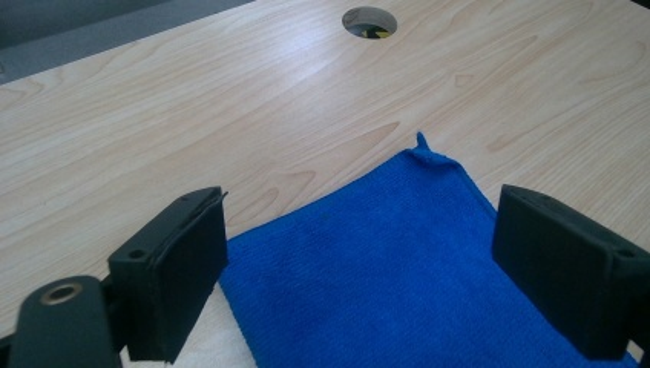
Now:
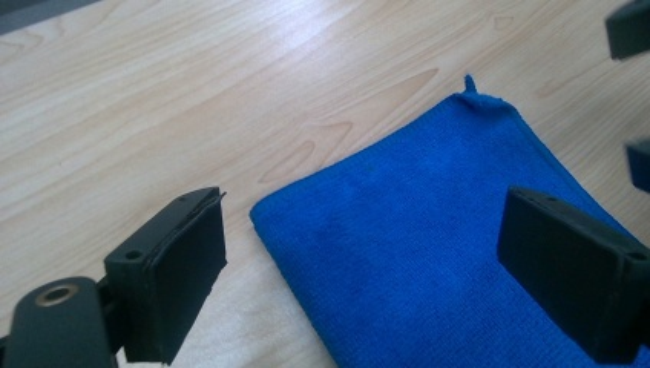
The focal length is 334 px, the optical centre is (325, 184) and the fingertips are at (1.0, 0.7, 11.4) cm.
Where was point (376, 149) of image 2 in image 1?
[332, 198]
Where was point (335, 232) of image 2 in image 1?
[285, 276]
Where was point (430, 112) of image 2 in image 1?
[384, 165]
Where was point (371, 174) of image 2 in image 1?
[325, 222]
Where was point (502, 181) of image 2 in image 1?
[446, 231]
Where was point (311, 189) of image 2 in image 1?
[267, 236]
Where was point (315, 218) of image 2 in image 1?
[267, 263]
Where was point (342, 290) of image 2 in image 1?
[285, 332]
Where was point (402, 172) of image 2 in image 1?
[354, 221]
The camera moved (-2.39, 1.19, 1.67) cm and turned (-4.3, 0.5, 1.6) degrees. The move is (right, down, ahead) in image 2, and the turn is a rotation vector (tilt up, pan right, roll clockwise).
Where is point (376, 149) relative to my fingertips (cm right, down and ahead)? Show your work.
Same point in image 1: (332, 198)
Lens distortion: small
Corrected for the turn = (332, 198) rotated by (4.3, -0.5, -1.6) degrees = (329, 173)
Parallax in x = 329 - 376 = -47 px
Pixels from centre = 329 - 325 = 4 px
Depth = (focal length · move right - pixels from centre · move ahead) / parallax = (334 · (-2.39) - 4 · 1.67) / (-47) = (-798.26 - 6.68) / (-47) = -804.94 / (-47) = 17.1 cm
Right of the camera = (x - centre x) · depth / focal length = (376 - 325) · 17.1 / 334 = 2.6 cm
Down from the camera = (y - centre y) · depth / focal length = (149 - 184) · 17.1 / 334 = -1.8 cm
From the fingertips = (right, down, depth) - fingertips = (2.6, -1.8, 17.1) - (1.0, 0.7, 11.4) = (1.6, -2.5, 5.7) cm
Between the fingers? no
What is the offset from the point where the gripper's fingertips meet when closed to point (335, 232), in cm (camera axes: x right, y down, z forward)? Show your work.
Same point in image 1: (285, 276)
Lens distortion: small
Corrected for the turn = (285, 276) rotated by (4.3, -0.5, -1.6) degrees = (285, 251)
Parallax in x = 285 - 335 = -50 px
Pixels from centre = 285 - 325 = -40 px
Depth = (focal length · move right - pixels from centre · move ahead) / parallax = (334 · (-2.39) - (-40) · 1.67) / (-50) = (-798.26 - (-66.8)) / (-50) = -731.46 / (-50) = 14.6 cm
Right of the camera = (x - centre x) · depth / focal length = (335 - 325) · 14.6 / 334 = 0.4 cm
Down from the camera = (y - centre y) · depth / focal length = (232 - 184) · 14.6 / 334 = 2.1 cm
From the fingertips = (right, down, depth) - fingertips = (0.4, 2.1, 14.6) - (1.0, 0.7, 11.4) = (-0.6, 1.4, 3.2) cm
Between the fingers? no
